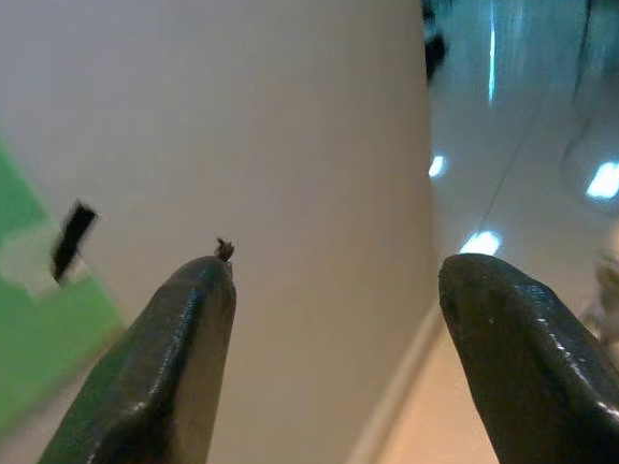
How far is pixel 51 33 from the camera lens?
0.861 ft

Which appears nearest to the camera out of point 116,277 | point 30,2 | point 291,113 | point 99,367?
point 99,367

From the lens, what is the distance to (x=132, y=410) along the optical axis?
0.184 feet

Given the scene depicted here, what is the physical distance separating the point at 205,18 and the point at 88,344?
268 millimetres

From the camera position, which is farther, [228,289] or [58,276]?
[58,276]

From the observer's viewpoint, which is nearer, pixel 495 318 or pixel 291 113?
pixel 495 318

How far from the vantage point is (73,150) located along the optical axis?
28.6cm

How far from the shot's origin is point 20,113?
0.843ft

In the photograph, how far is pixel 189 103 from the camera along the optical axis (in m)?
0.357

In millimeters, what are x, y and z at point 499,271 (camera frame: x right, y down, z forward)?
(36, 8, 85)

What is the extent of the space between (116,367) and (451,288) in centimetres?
6.8

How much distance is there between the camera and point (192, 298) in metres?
0.075

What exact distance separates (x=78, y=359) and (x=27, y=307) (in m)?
0.057

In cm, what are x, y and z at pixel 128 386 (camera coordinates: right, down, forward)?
(-2.5, 2.1, 5.9)

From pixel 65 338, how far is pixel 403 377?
0.762 metres

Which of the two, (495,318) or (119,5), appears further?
(119,5)

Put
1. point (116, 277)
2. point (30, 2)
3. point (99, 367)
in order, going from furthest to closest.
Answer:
1. point (116, 277)
2. point (30, 2)
3. point (99, 367)

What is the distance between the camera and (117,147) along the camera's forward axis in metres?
0.312

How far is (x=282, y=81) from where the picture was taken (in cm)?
44.3

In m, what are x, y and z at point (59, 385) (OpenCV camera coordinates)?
(-0.175, 0.107, 0.304)

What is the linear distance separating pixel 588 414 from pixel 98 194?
312 millimetres

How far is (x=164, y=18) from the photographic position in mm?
323

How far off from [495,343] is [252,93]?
1.236 ft
